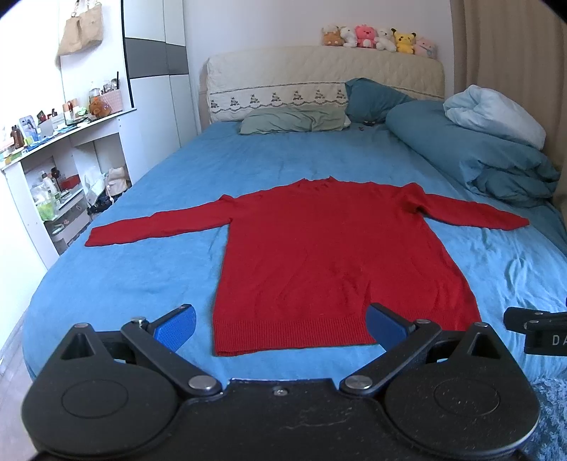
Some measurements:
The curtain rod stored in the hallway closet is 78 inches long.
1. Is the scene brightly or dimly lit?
The scene is brightly lit.
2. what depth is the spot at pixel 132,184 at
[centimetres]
Approximately 116.5 centimetres.
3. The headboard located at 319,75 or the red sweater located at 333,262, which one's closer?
The red sweater.
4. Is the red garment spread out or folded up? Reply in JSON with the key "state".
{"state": "spread out"}
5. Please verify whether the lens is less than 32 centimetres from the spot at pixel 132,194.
No.
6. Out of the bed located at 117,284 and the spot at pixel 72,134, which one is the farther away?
The spot at pixel 72,134.
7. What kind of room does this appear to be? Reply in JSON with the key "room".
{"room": "bedroom"}
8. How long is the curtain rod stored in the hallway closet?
The curtain rod in the hallway closet is 78 inches long.
